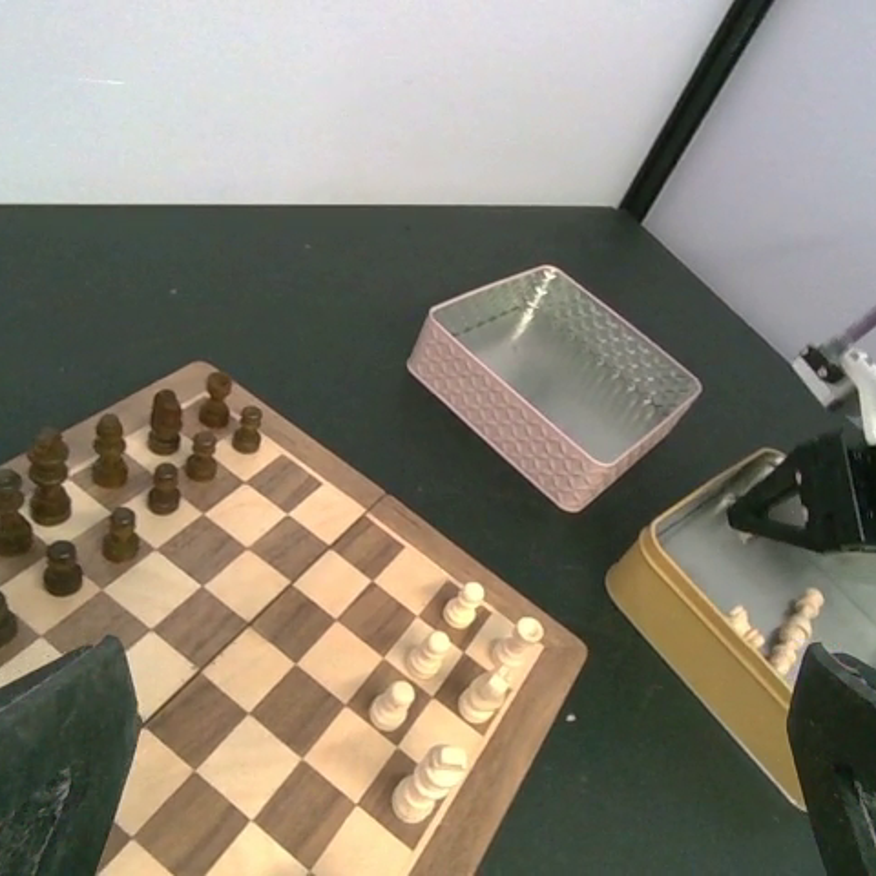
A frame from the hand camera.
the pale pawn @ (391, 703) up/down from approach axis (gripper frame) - Down by 16cm
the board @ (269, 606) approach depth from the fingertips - 20cm
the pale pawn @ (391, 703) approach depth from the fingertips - 16cm
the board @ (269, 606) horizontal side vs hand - Left
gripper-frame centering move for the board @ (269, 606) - Left by 10cm / down by 15cm
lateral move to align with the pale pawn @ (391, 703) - Left by 3cm
